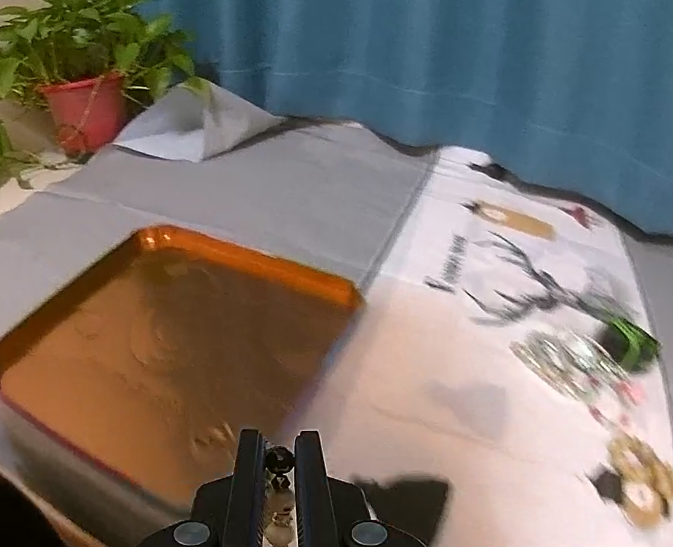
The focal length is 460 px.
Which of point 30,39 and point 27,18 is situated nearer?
point 30,39

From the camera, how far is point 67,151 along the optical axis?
672 millimetres

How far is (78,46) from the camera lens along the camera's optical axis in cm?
56.2

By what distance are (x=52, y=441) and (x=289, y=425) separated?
16.6cm

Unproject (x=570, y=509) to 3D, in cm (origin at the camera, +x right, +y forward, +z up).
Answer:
(16.5, 25.4, -15.2)

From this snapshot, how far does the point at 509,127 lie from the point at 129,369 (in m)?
0.631

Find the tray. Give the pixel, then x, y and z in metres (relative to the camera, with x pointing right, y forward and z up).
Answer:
[245,255], at (-0.089, 0.447, 0.018)

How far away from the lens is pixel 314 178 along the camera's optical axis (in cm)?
64.4

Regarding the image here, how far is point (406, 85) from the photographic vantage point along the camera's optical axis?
68.5 centimetres

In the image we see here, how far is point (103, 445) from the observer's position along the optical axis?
266 millimetres

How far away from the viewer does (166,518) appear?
22.9 centimetres

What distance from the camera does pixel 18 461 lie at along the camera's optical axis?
0.943 feet

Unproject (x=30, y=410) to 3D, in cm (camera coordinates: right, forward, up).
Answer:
(-22.8, 27.9, -9.9)

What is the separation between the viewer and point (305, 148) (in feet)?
2.443

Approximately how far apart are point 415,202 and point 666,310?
0.361 metres

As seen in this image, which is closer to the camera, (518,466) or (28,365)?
(518,466)

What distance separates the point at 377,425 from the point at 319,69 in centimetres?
62.9

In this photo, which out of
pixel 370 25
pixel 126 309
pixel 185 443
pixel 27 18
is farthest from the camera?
pixel 370 25
